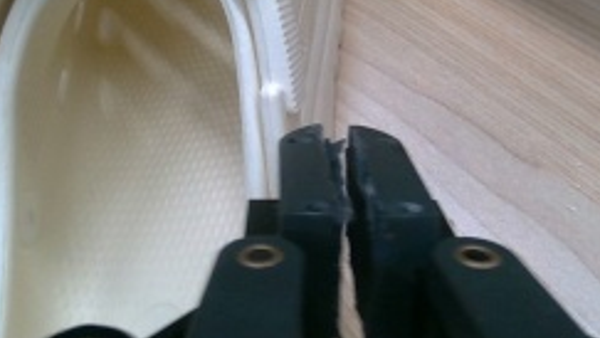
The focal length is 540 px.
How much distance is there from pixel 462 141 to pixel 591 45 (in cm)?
6.0

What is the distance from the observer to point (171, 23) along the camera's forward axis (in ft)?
0.659

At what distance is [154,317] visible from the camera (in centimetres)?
18.1

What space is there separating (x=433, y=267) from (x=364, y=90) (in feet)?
0.453

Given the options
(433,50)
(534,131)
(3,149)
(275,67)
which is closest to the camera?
(275,67)

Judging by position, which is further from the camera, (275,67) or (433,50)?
(433,50)

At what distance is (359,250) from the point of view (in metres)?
0.084

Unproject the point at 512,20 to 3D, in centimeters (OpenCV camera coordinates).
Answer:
(8.1, -5.6, 20.2)

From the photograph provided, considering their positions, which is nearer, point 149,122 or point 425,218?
point 425,218

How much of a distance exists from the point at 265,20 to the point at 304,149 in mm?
35

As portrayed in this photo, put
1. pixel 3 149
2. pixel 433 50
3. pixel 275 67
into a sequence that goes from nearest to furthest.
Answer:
pixel 275 67 → pixel 3 149 → pixel 433 50

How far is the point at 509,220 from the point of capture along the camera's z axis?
0.174 m

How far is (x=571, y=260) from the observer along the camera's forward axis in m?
0.166

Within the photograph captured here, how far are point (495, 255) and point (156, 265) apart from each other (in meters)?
0.138

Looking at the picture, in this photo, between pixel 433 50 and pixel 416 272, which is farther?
pixel 433 50

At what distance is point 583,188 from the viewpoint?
0.173m

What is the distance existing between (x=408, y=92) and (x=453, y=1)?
0.148ft

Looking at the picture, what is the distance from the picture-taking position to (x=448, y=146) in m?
0.188

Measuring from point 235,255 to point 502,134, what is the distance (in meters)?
0.142

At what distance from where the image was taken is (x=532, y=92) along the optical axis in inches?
7.46

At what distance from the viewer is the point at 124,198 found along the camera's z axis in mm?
186

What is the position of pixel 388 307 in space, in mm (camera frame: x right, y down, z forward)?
(13, 20, 78)

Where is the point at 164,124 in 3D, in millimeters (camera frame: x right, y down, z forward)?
(-50, -16, 196)
